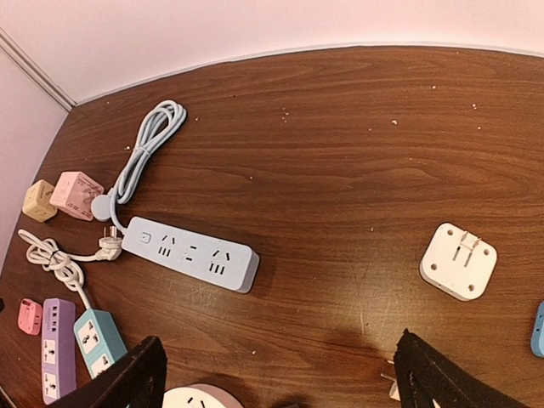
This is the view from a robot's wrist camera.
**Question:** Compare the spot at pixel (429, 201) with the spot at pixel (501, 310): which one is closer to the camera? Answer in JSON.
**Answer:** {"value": "spot at pixel (501, 310)"}

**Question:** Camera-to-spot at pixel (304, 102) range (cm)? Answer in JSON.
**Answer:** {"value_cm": 36.4}

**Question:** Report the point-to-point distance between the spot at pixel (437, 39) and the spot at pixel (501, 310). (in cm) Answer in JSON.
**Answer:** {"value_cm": 39.2}

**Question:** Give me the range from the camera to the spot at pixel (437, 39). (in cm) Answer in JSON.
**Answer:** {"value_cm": 35.4}

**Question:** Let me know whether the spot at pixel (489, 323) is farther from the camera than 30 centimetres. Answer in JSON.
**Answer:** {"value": false}

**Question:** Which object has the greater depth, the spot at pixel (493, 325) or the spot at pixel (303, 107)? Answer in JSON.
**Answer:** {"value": "spot at pixel (303, 107)"}

